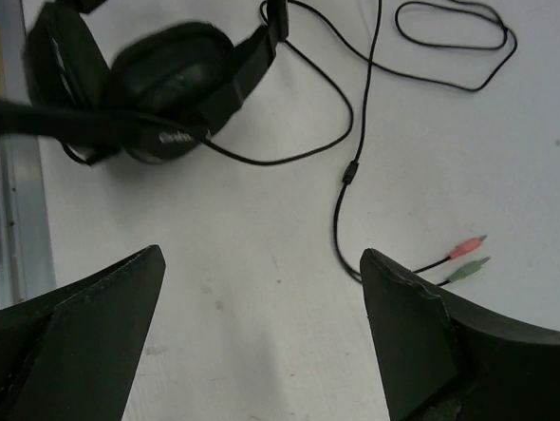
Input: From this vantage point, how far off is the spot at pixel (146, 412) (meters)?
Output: 0.24 m.
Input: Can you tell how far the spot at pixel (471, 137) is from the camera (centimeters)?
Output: 39 cm.
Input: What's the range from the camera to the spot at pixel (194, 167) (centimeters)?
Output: 31 cm.
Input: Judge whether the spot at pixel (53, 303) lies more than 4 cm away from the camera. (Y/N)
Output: Y.
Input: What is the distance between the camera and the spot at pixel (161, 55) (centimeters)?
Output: 21 cm.
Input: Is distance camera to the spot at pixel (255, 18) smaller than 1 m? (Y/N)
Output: Y.
